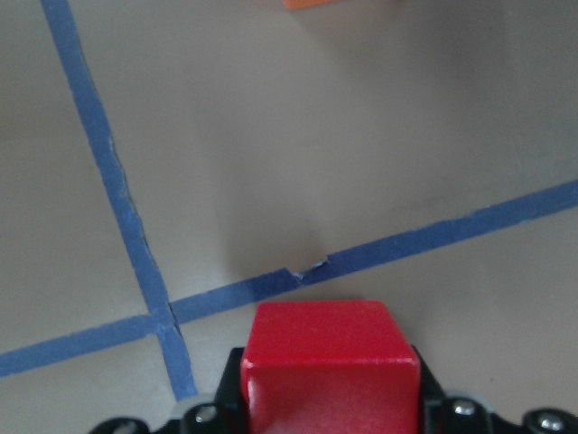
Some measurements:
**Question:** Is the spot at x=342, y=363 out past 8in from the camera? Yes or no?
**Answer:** No

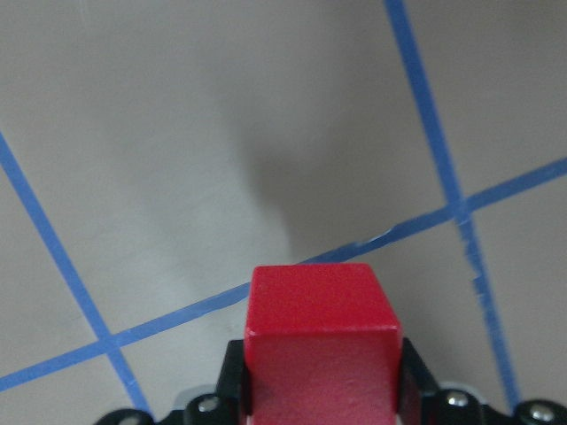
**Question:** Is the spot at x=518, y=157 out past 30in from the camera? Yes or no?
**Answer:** No

